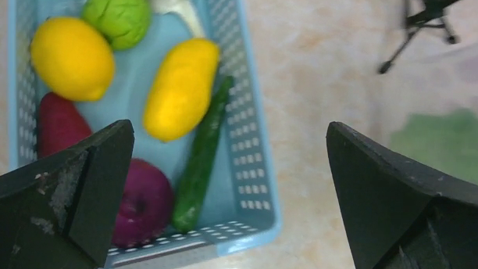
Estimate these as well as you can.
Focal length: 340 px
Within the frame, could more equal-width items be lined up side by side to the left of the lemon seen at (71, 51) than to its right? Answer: no
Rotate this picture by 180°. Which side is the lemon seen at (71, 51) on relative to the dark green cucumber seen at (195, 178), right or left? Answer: right
